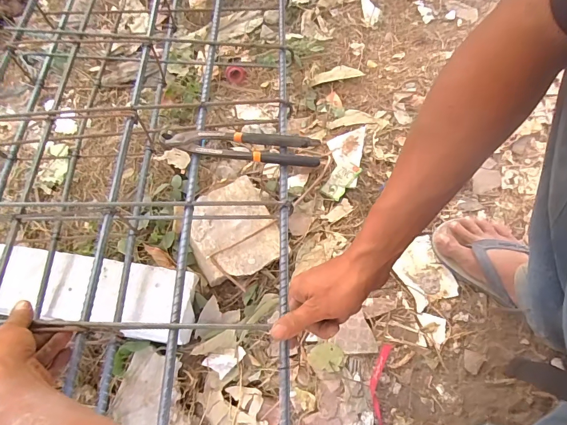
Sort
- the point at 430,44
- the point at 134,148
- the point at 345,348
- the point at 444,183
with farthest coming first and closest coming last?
the point at 430,44
the point at 134,148
the point at 345,348
the point at 444,183

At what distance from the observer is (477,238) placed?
581mm

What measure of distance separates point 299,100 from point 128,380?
595mm

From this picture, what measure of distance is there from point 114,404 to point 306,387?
0.273 metres

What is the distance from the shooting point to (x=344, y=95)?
2.514 feet

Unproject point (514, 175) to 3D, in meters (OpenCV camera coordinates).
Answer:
(0.418, -0.067, 0.659)

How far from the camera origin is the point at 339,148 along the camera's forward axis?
2.329 ft

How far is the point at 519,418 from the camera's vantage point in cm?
49.8

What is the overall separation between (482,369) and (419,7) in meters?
0.791

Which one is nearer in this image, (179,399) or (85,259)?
(179,399)

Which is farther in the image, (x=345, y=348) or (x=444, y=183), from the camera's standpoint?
(x=345, y=348)

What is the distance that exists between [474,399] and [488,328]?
0.104 metres

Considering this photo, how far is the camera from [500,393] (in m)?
0.516

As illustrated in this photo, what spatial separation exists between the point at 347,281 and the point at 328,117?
1.533ft

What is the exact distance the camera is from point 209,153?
501 millimetres

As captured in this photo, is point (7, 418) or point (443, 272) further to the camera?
point (443, 272)

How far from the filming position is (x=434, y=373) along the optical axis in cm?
53.9

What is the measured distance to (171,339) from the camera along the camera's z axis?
401 millimetres

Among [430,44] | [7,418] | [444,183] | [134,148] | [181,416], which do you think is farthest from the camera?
[430,44]

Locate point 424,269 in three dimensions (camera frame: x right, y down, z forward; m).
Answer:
(0.231, 0.093, 0.597)

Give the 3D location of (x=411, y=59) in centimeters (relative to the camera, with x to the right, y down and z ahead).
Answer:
(28.1, -33.6, 79.8)

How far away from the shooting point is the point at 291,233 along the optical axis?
0.640m

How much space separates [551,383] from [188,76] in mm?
802
